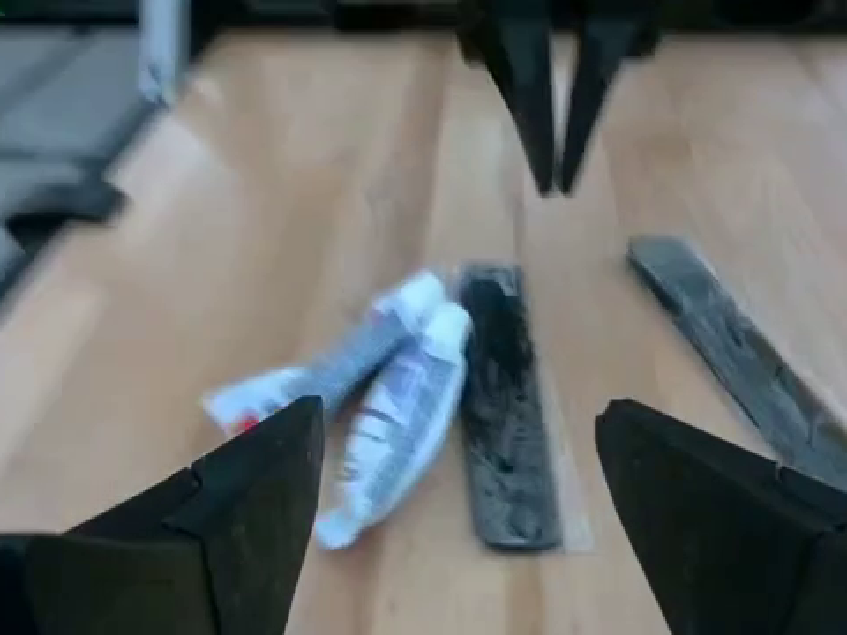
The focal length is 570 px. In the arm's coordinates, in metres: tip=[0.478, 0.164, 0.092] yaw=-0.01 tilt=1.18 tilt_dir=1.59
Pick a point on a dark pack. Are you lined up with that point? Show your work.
Dark pack: pixel (503, 406)
Going straight down, the gripper lands at: (461, 596)
Gap right in the image ≈ 0.020 m
Gap up in the image ≈ 0.065 m
Image right, in the arm's axes = (cos(yaw), sin(yaw)) = (cos(-0.01), sin(-0.01)) = (1.000, -0.010)
Image up, in the arm's axes = (-sin(yaw), cos(yaw)) = (0.010, 1.000)
Move = gap right * image right + gap up * image up = 0.020 * (1.000, -0.010) + 0.065 * (0.010, 1.000) = (0.021, 0.065) m
New position = tip + move = (0.478, 0.164) + (0.021, 0.065) = (0.499, 0.229) m
Length of the move = sqrt(0.021^2 + 0.065^2) = 0.068 m
Lined up (within 0.02 m)? 0.068 >= 0.02, so no
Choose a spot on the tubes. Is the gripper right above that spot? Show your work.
Tubes: pixel (404, 410)
Going straight down, the gripper lands at: (461, 596)
Gap right in the image ≈ -0.015 m
Gap up in the image ≈ 0.052 m
Image right, in the arm's axes = (cos(yaw), sin(yaw)) = (cos(-0.01), sin(-0.01)) = (1.000, -0.010)
Image up, in the arm's axes = (-sin(yaw), cos(yaw)) = (0.010, 1.000)
Move = gap right * image right + gap up * image up = -0.015 * (1.000, -0.010) + 0.052 * (0.010, 1.000) = (-0.014, 0.052) m
New position = tip + move = (0.478, 0.164) + (-0.014, 0.052) = (0.464, 0.216) m
Length of the move = sqrt((-0.014)^2 + 0.052^2) = 0.054 m
Lined up (within 0.02 m)? 0.054 >= 0.02, so no
